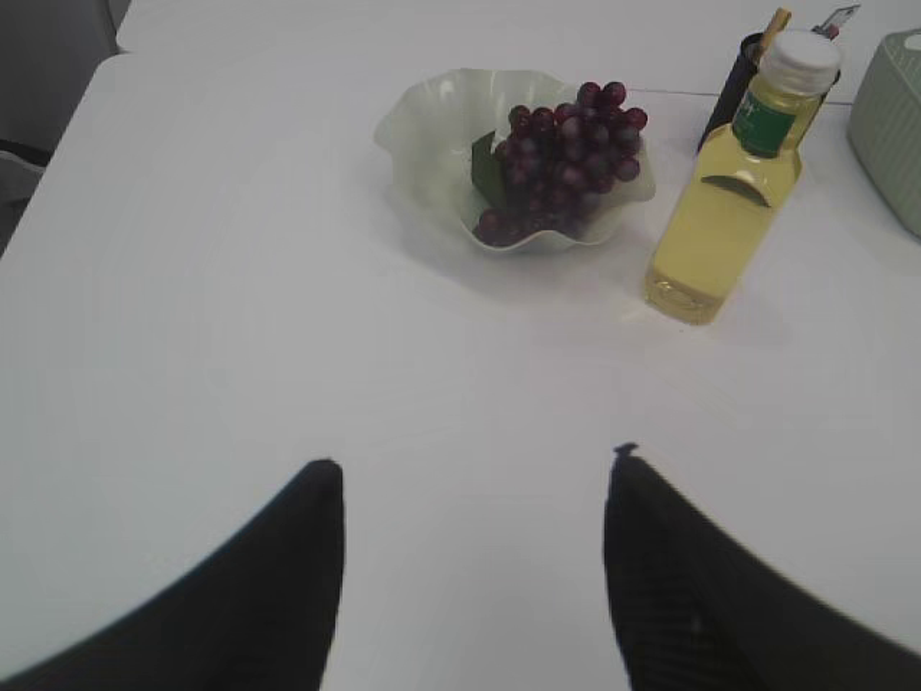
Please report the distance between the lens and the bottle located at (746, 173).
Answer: That's 16.6 inches.
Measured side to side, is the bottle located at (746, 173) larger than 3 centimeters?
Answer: Yes
